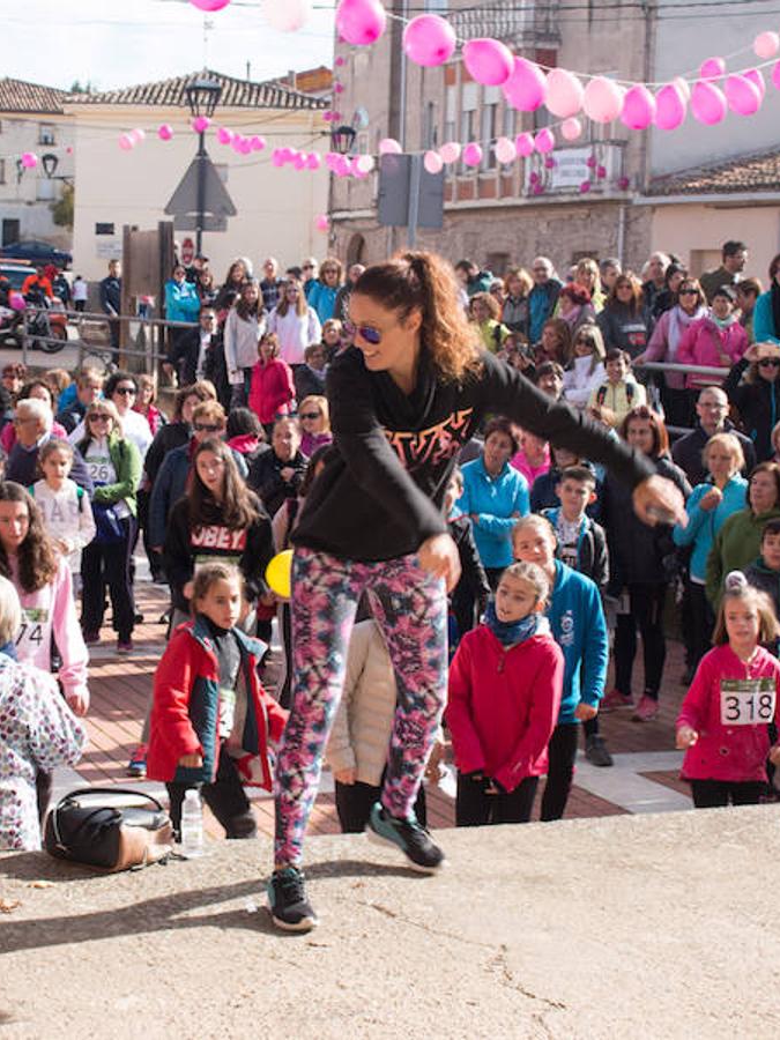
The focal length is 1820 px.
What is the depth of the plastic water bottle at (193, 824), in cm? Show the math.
Endpoints: (193, 788), (192, 858)
Real size ≈ 22.7 cm
Size in pixels = √((193 − 192)² + (858 − 788)²) = 70 px
Distance = focal length × real size ÷ size in pixels = 1820 × 22.7 ÷ 70 = 590.2 cm
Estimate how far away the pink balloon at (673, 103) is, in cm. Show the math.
Endpoints: (671, 81), (671, 130)
Real size ≈ 37.4 cm
Size in pixels = 130 − 81 = 49 px
Distance = focal length × real size ÷ size in pixels = 1820 × 37.4 ÷ 49 = 1389.1 cm
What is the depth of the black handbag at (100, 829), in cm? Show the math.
Endpoints: (44, 830), (173, 830)
Real size ≈ 38.0 cm
Size in pixels = 173 − 44 = 129 px
Distance = focal length × real size ÷ size in pixels = 1820 × 38.0 ÷ 129 = 536.1 cm
